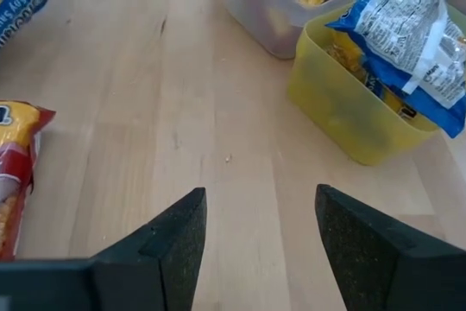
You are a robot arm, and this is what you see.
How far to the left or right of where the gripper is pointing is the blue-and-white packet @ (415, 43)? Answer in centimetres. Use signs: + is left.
-11.5
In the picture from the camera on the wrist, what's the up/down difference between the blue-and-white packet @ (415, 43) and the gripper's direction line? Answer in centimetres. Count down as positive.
-6.1
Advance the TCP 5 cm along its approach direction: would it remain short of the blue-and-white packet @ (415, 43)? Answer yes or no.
yes
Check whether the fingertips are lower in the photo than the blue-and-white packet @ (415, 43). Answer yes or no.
yes
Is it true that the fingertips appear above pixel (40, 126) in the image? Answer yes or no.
no
